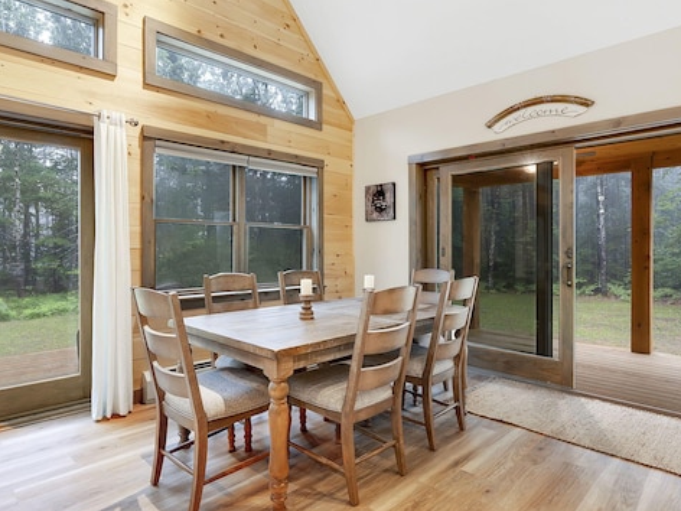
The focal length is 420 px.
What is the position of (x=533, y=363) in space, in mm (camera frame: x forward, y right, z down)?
(3758, 1686, 946)

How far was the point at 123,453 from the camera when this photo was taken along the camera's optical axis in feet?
7.65

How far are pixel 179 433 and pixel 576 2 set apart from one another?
4.02 metres

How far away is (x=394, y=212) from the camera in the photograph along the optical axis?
4622mm

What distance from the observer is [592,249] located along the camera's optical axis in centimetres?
800

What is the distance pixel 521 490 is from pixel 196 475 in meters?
1.56

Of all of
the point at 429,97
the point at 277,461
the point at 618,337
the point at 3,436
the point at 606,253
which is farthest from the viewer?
the point at 606,253

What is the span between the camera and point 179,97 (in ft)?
11.1

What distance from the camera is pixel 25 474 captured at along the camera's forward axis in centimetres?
209

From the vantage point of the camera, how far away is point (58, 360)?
293cm

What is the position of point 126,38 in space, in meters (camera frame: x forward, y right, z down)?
(3.06, -1.61, -1.63)

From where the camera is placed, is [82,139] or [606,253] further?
[606,253]

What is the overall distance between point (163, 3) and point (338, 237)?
274 cm

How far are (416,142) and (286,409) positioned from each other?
11.1 feet

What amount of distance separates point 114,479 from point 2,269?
1654 millimetres

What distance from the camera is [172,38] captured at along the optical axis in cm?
336

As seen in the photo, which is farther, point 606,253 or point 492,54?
point 606,253

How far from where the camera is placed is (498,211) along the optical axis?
4.05 meters

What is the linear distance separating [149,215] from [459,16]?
3072mm

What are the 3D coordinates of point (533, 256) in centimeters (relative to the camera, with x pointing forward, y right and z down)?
(383, 172, 1)

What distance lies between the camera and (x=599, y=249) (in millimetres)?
7953

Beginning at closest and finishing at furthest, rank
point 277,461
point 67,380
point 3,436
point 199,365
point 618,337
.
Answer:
point 277,461, point 3,436, point 67,380, point 199,365, point 618,337

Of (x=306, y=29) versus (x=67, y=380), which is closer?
(x=67, y=380)
